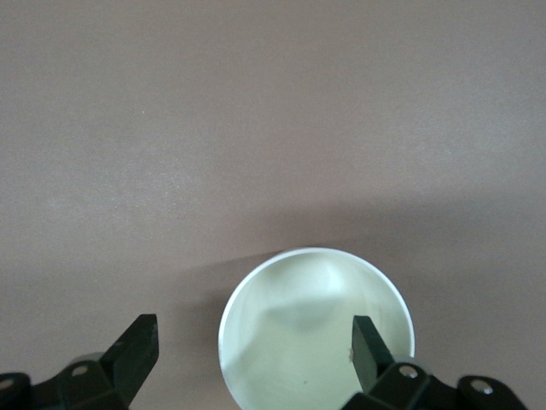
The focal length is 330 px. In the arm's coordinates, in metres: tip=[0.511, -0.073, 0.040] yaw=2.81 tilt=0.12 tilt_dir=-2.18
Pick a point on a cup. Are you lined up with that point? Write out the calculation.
Cup: pixel (287, 318)
Spot straight below the gripper: (256, 316)
Gap right in the image: about 0.018 m
Gap up in the image: about -0.004 m
Image right, in the arm's axes = (cos(yaw), sin(yaw)) = (cos(2.81), sin(2.81)) = (-0.946, 0.326)
Image up, in the arm's axes = (-sin(yaw), cos(yaw)) = (-0.326, -0.946)
Move = gap right * image right + gap up * image up = 0.018 * (-0.946, 0.326) + (-0.004) * (-0.326, -0.946) = (-0.016, 0.010) m
New position = tip + move = (0.511, -0.073) + (-0.016, 0.010) = (0.495, -0.063) m
Length of the move = sqrt((-0.016)^2 + 0.010^2) = 0.019 m
Lined up (within 0.02 m)? 0.019 < 0.02, so yes
